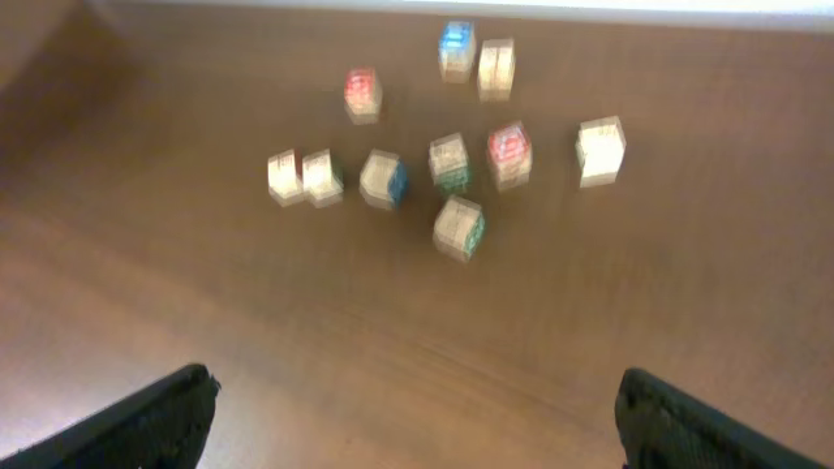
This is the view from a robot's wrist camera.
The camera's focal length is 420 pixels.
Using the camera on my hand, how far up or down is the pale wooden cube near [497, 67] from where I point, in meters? up by 0.048
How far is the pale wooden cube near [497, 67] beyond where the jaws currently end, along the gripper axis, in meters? 0.374
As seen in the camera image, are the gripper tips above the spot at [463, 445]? yes
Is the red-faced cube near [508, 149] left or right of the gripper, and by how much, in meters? right by 0.081
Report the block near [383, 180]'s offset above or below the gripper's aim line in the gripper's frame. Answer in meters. down by 0.047
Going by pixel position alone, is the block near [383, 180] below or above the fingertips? above
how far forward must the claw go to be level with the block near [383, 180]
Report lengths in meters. 0.305
